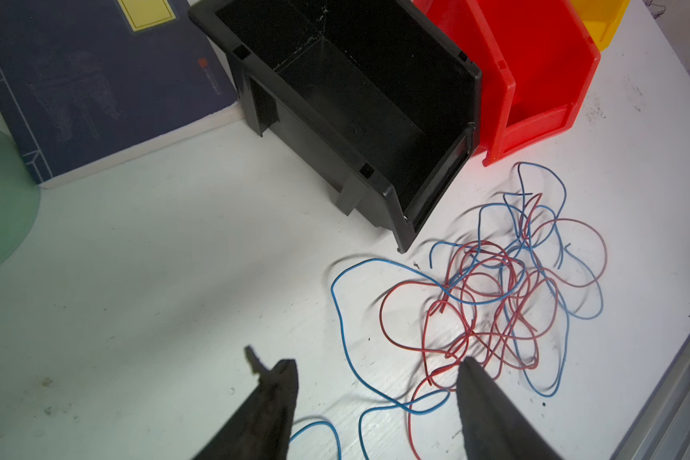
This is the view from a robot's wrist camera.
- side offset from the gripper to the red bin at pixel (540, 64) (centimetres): 16.7 right
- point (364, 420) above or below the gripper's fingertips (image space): below
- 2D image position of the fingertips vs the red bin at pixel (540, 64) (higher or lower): lower
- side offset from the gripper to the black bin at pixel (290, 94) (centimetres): 4.8 left
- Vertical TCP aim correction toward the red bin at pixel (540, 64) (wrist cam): up
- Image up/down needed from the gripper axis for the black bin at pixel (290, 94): up
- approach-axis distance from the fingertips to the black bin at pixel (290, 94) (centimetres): 9.6
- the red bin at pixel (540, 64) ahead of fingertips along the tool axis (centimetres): 25.3
